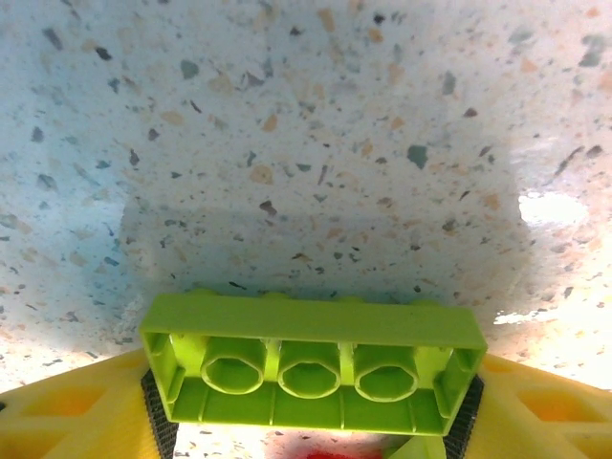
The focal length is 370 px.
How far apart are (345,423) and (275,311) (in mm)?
34

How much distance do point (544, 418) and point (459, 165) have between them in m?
0.05

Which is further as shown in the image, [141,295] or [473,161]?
[141,295]

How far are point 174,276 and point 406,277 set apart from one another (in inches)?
1.93

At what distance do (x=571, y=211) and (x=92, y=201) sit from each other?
3.48 inches

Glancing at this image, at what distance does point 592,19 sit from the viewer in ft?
0.17

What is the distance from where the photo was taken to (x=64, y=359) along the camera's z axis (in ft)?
0.32

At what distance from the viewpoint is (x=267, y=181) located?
0.07m

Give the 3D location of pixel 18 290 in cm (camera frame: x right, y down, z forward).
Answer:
(-6.6, 1.4, 8.4)

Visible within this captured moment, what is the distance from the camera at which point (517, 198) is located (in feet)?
0.21

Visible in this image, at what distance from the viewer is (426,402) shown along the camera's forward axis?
0.278ft

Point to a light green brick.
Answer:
(311,367)

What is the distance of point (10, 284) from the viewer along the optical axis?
8.3cm

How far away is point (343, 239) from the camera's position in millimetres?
72

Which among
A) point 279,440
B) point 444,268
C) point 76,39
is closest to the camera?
point 76,39

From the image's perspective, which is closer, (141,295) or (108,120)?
(108,120)

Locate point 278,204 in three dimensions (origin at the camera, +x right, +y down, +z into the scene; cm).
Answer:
(-0.5, -0.5, 6.8)

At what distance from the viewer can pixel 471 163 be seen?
62mm
